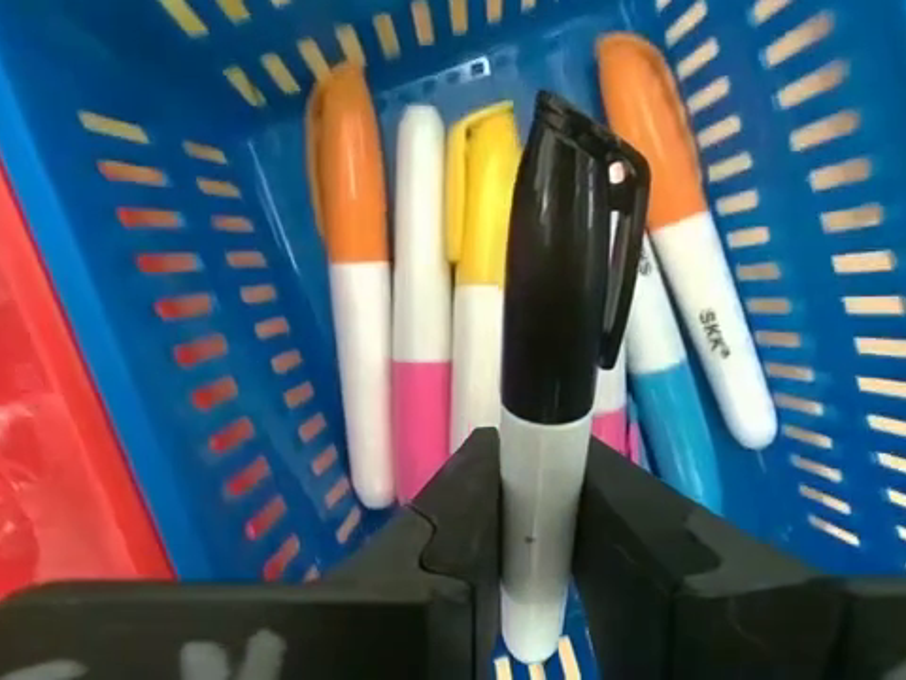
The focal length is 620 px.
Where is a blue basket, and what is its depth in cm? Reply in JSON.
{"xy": [897, 484], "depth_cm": 10.5}
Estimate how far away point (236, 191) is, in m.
0.120
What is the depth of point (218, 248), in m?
0.108
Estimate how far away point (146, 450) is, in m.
0.079
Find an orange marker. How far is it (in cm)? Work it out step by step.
Pixel: (340, 125)
Opposite edges: (336, 67), (380, 507)
Size in pixels = √((380 - 336)² + (507 - 67)²) = 442 px
True size ≈ 8.7 cm
Depth = focal length × true size / size in pixels = 620 × 8.7 / 442 = 12.2 cm
